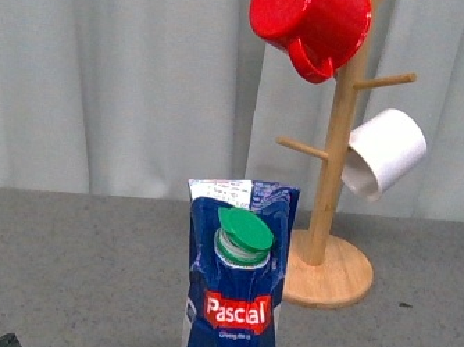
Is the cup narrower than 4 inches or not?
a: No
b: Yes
b
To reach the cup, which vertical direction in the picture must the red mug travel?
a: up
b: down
b
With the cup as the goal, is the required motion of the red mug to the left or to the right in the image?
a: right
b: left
a
